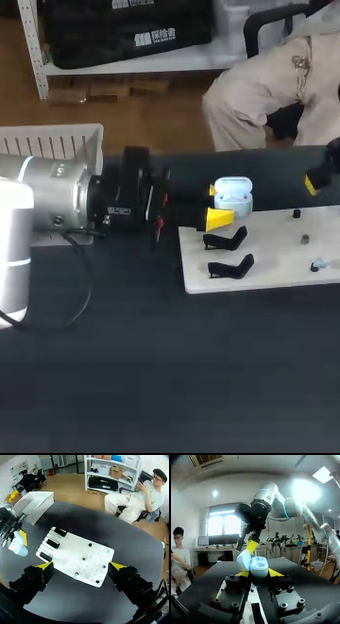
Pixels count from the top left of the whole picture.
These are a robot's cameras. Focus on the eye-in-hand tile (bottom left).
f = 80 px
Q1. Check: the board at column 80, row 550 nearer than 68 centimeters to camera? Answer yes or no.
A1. yes

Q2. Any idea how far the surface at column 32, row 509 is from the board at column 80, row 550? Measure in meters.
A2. about 0.479 meters

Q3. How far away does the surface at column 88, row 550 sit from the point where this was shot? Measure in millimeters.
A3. about 287 millimeters

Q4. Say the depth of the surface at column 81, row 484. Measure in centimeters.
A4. about 191.3 centimeters

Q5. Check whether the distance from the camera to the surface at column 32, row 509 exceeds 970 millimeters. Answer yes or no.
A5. no

